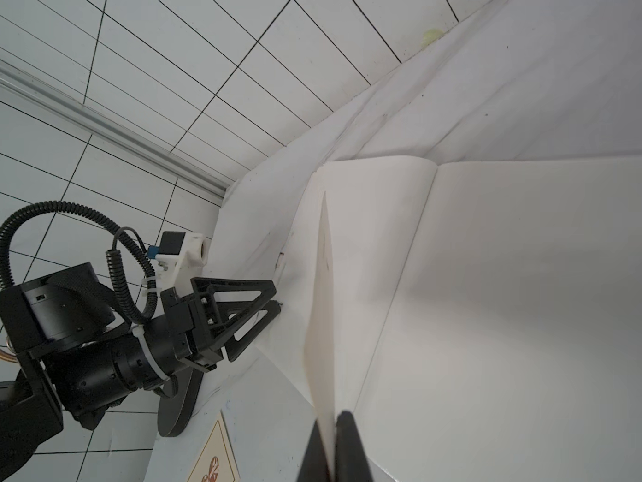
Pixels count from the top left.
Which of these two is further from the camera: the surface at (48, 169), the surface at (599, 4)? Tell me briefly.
The surface at (48, 169).
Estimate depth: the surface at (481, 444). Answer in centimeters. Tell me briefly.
18.3 centimeters.
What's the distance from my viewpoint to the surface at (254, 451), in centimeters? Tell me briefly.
35.6 centimeters.
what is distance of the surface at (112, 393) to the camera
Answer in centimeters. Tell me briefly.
Roughly 29.6 centimeters.
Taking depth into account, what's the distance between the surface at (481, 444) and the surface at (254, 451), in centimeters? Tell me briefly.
Roughly 27.1 centimeters in a straight line.
